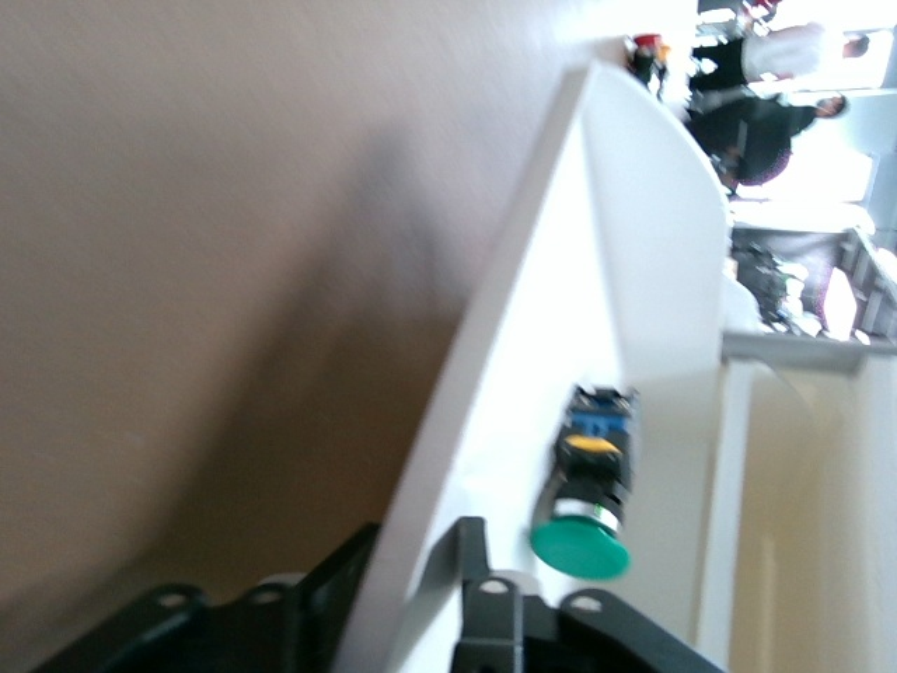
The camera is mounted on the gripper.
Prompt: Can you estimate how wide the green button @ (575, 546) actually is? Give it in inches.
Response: Around 1.5 in.

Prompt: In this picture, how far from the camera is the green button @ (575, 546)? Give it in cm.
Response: Around 21.1 cm.

